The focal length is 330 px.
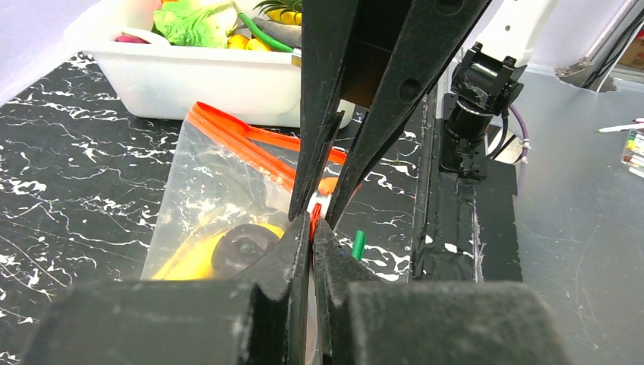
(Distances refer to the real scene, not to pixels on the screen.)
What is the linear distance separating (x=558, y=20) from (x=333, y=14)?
2.456 ft

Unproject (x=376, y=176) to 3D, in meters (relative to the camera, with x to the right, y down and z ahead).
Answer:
(0.089, -0.014, 0.487)

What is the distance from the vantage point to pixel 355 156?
143 mm

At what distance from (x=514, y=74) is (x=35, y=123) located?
0.729 m

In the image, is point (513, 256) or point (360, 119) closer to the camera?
point (513, 256)

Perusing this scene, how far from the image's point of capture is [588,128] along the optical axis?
57.8cm

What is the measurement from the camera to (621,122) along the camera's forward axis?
59.4 cm

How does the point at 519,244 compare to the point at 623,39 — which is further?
the point at 623,39

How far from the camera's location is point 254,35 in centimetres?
57.2

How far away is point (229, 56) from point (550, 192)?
49.1 centimetres

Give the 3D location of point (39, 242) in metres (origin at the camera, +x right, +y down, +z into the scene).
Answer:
(-0.339, 0.069, 0.396)

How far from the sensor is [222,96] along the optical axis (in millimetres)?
481

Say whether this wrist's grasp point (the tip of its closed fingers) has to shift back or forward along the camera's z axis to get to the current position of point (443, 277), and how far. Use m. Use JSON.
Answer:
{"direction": "forward", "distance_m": 0.243}

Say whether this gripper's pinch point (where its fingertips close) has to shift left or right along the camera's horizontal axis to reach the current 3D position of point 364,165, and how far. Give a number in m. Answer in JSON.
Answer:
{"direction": "right", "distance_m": 0.023}

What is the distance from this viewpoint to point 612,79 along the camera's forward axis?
67.6 centimetres

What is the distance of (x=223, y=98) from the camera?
48.3 cm

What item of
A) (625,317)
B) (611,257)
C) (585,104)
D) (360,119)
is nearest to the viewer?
(625,317)

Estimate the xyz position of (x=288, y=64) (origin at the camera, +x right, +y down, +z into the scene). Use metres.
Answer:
(-0.036, -0.156, 0.422)

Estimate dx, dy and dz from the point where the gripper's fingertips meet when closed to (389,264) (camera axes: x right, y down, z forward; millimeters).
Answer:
(92, 77, 249)

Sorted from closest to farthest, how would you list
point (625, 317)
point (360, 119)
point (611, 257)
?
point (625, 317)
point (611, 257)
point (360, 119)

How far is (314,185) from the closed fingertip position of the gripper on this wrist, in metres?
0.020

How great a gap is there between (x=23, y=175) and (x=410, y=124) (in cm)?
59.4

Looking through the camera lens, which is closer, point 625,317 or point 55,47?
point 625,317

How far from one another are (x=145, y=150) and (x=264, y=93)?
8.11 inches

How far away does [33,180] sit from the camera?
455mm

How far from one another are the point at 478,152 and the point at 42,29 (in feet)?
2.655

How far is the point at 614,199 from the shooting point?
47.8 cm
